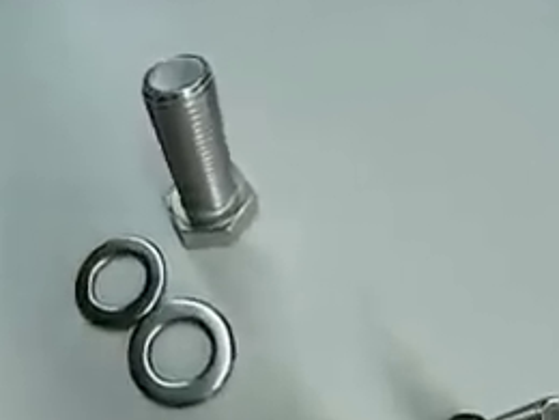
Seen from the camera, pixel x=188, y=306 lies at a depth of 14.8cm.
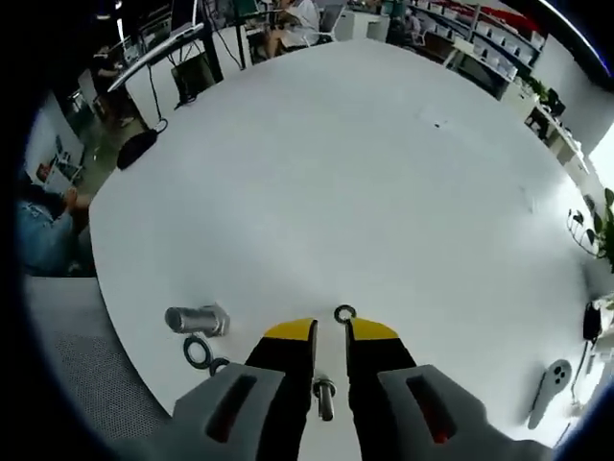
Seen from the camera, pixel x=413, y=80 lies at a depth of 38.7cm.
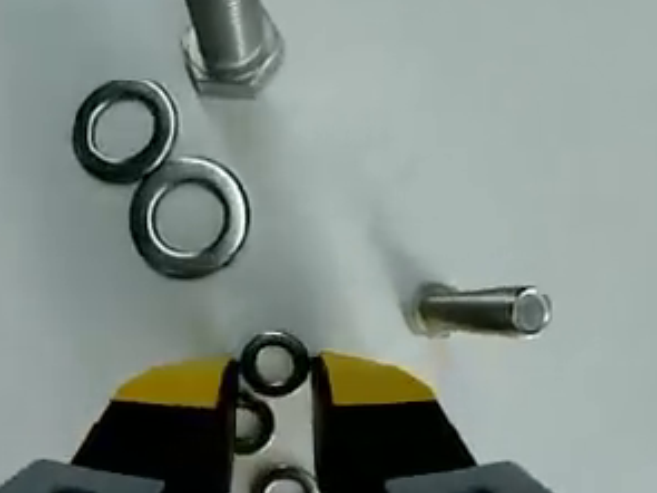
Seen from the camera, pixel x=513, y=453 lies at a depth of 13.6cm.
